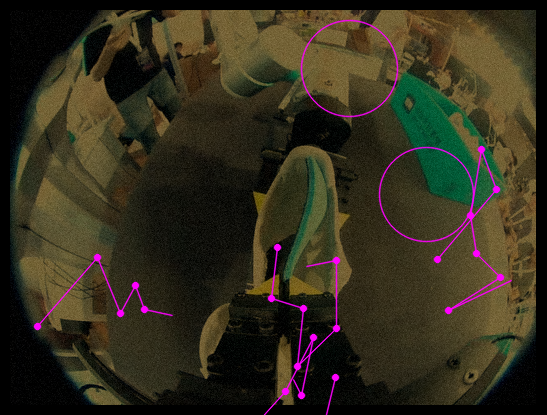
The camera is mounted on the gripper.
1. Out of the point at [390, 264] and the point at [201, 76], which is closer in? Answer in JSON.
{"estimate": "point at [390, 264]"}
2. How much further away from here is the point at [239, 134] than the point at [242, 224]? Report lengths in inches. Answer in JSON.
{"estimate_in": 3.0}
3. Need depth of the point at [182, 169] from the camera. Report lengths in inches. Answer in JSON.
{"estimate_in": 11.0}
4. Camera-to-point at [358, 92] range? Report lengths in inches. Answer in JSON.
{"estimate_in": 17.1}
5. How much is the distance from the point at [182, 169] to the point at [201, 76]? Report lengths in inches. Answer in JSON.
{"estimate_in": 69.2}
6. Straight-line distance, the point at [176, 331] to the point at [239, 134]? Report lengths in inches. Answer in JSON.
{"estimate_in": 14.5}
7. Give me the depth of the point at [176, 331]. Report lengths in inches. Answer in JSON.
{"estimate_in": 6.7}
